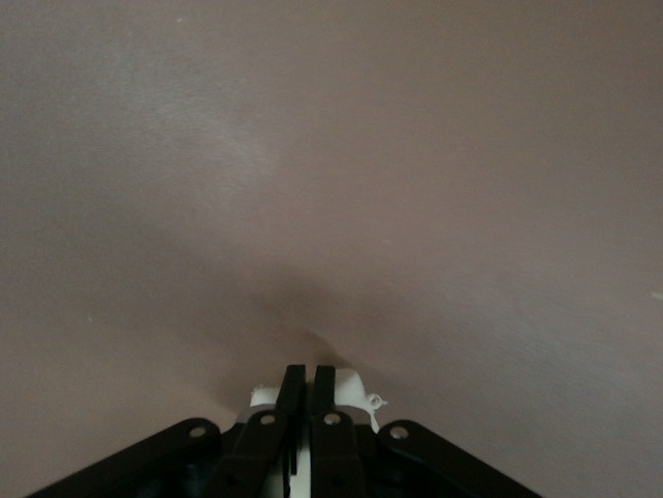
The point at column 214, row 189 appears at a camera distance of one hundred eighty-six millimetres.
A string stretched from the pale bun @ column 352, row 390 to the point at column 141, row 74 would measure one hundred sixty-nine millimetres.
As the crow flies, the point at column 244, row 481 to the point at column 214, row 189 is one hundred thirty-two millimetres.
